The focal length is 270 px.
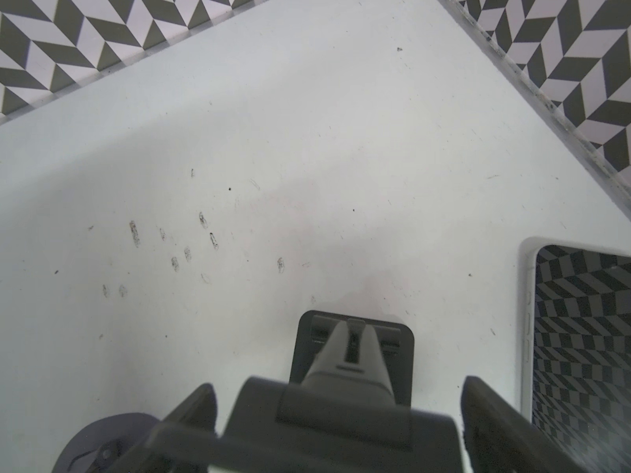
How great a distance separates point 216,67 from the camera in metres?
0.254

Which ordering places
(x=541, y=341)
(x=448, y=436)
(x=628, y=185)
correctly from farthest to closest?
1. (x=628, y=185)
2. (x=541, y=341)
3. (x=448, y=436)

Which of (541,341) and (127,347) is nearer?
(541,341)

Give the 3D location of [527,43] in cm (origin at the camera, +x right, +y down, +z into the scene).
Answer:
(19.2, -16.5, 23.8)

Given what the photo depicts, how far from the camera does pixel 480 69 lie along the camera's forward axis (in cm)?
21.8

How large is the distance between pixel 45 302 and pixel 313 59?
0.902 feet

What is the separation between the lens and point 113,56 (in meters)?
0.284

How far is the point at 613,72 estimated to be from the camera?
18.8 centimetres

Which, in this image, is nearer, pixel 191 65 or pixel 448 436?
pixel 448 436

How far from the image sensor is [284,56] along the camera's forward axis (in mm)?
248

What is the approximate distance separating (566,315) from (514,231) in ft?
0.178

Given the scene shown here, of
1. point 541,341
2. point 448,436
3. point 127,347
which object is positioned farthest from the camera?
point 127,347

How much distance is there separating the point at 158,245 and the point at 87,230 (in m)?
0.061

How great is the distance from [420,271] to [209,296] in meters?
0.141

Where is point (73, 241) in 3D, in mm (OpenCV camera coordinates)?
(-183, 4, 209)

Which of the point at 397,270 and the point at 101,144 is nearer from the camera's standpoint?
the point at 397,270

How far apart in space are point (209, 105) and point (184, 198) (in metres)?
0.086

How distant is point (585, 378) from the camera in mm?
128

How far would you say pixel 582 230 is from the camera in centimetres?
16.5

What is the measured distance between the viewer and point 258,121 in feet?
0.742

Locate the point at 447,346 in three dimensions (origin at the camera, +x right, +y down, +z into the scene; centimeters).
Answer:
(7.9, 6.2, 15.2)

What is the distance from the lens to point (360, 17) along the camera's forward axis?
25.3cm

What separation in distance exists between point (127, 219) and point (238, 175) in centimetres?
9.1
